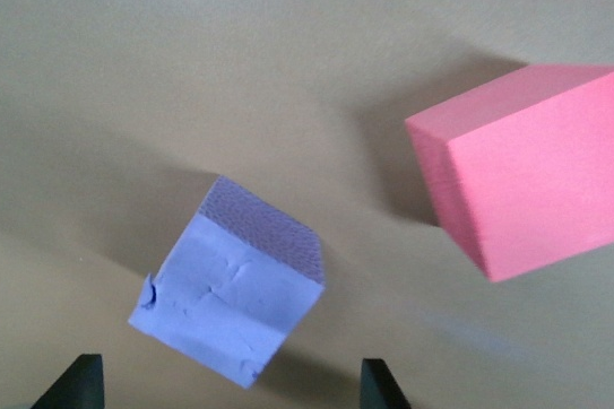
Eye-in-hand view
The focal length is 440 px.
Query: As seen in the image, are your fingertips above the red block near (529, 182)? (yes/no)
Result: no
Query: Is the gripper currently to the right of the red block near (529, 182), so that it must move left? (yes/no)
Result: no
